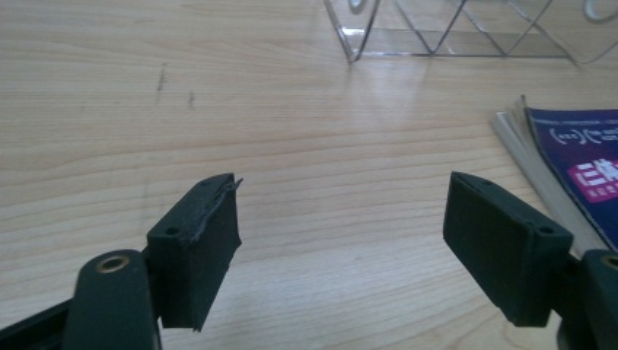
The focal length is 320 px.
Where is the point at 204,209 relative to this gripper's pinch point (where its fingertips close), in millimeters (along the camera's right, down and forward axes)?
(-35, 1, -36)

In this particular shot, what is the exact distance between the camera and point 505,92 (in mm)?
267

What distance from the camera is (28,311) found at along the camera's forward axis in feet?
0.439

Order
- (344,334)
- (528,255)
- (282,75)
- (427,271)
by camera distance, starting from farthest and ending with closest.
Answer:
(282,75) > (427,271) > (344,334) > (528,255)

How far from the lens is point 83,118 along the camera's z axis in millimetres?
192

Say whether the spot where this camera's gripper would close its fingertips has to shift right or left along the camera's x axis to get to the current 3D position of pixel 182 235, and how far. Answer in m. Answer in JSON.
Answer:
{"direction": "left", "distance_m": 0.036}

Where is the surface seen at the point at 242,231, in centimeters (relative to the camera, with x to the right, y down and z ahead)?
(-3.5, 2.9, 16.7)

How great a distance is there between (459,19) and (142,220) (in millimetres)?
351

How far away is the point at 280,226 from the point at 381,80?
0.150 m

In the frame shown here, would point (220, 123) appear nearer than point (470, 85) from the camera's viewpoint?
Yes

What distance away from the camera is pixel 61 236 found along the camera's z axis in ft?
0.501

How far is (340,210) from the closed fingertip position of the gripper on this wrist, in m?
0.071

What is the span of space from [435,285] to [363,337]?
48mm

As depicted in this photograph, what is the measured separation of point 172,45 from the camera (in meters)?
0.241

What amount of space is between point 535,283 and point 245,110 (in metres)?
0.185

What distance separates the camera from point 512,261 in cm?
7.3

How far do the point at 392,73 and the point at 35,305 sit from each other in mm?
264

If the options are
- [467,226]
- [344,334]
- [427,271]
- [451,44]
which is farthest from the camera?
[451,44]

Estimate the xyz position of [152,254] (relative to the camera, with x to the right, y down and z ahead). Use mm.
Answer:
(-33, 17, 66)

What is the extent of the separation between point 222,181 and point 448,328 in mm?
133

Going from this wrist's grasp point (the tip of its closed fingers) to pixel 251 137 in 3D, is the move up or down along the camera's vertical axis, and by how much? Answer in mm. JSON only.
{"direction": "up", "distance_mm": 31}

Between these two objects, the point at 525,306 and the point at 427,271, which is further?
the point at 427,271

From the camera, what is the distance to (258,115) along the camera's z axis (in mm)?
213

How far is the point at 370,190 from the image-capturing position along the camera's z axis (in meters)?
0.193

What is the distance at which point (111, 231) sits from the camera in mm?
158

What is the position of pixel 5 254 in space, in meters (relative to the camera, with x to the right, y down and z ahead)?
(-0.140, 0.036, 0.145)

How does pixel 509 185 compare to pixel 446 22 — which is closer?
pixel 509 185
